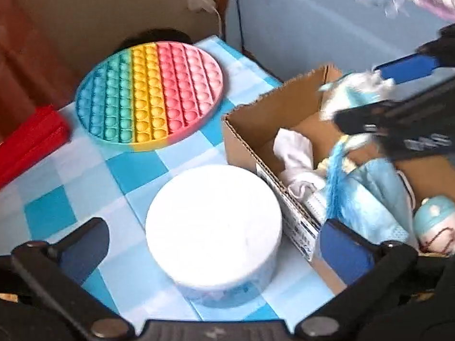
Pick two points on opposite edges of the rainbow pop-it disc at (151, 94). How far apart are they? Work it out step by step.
True span ≈ 19.5 cm
Edge pixels: (83, 126), (219, 63)
Span in the image = √((219 − 83)² + (126 − 63)²) = 150 px
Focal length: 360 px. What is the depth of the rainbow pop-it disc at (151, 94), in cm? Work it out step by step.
Depth = focal length × true span ÷ span in the image = 360 × 19.5 ÷ 150 = 46.8 cm
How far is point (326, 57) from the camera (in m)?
0.836
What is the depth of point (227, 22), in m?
1.125
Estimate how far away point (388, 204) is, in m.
0.271
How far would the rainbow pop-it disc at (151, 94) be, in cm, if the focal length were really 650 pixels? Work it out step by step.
Depth = focal length × true span ÷ span in the image = 650 × 19.5 ÷ 150 = 84.5 cm
